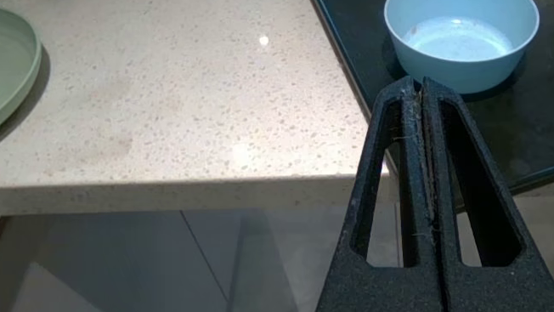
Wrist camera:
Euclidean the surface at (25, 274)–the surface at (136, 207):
6.1 in
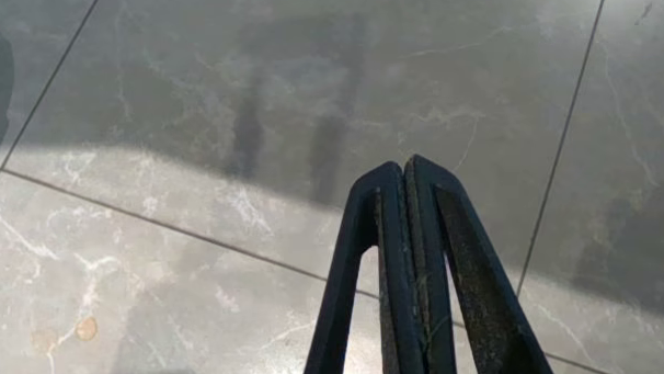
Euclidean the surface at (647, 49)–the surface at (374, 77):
12.3 in
